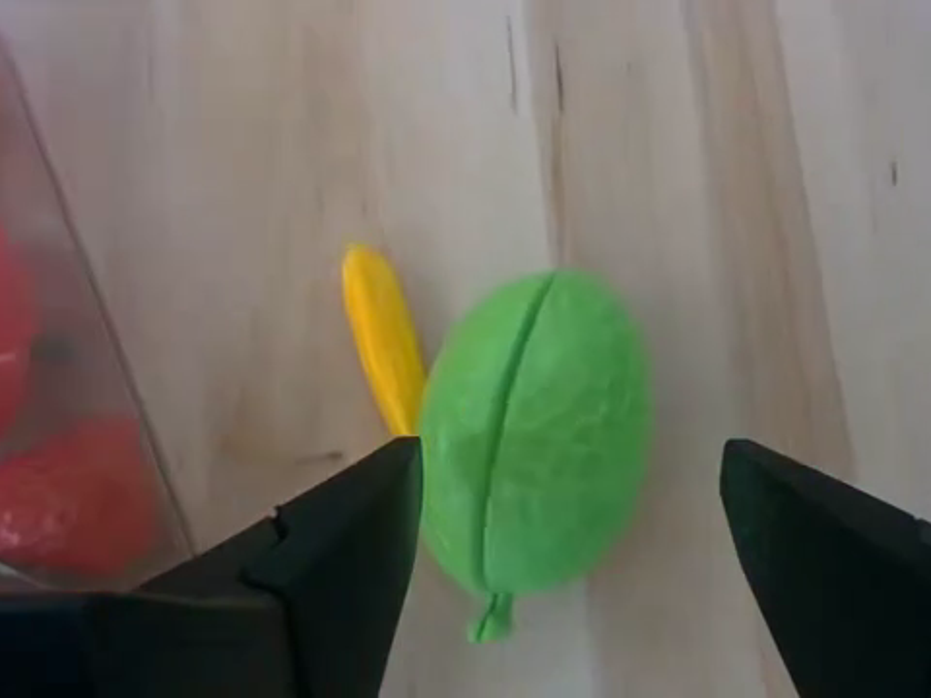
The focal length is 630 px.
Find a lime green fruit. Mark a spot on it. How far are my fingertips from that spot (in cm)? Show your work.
Where the fingertips would meet: pixel (575, 464), depth ≈ 11.0 cm
Lime green fruit: pixel (536, 431), depth ≈ 11.7 cm
Ahead = object depth − fingertip depth = 11.7 − 11.0 = 0.7 cm
Right of the fingertips ≈ -0.7 cm
Down from the fingertips ≈ -0.5 cm
Straight-line distance = √(ahead² + right² + down²) = √(0.7² + (-0.7)² + (-0.5)²) = 1.1 cm
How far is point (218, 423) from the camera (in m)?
0.155
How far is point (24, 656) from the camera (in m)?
0.035
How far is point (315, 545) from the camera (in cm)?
6.7
